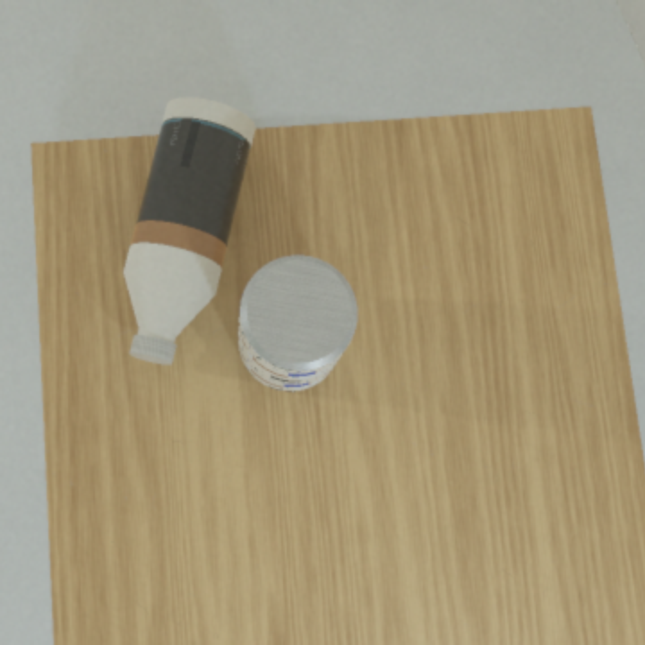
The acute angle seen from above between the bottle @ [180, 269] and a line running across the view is 78 degrees.
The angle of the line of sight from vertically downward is 12 degrees.
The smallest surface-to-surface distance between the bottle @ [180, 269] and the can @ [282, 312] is 23 millimeters.
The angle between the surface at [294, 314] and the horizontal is 0 degrees.
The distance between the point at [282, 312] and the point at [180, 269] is 89 millimeters.
